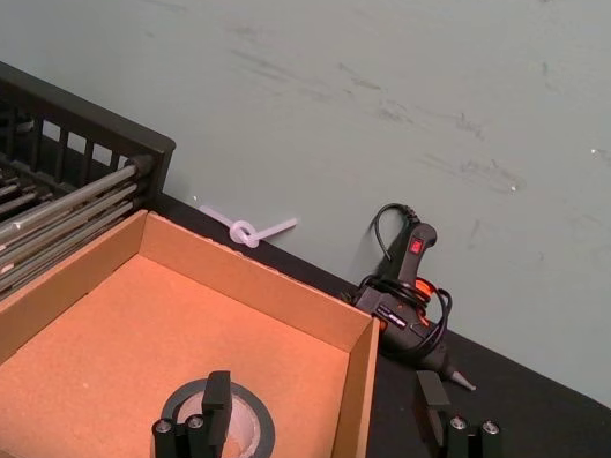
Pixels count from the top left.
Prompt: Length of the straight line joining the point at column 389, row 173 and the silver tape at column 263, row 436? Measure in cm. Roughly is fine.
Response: 25 cm.

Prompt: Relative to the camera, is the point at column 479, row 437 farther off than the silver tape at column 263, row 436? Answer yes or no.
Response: No.

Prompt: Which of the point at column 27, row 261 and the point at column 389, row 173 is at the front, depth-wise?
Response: The point at column 27, row 261.

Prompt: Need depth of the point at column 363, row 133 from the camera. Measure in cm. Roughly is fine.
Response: 39 cm.

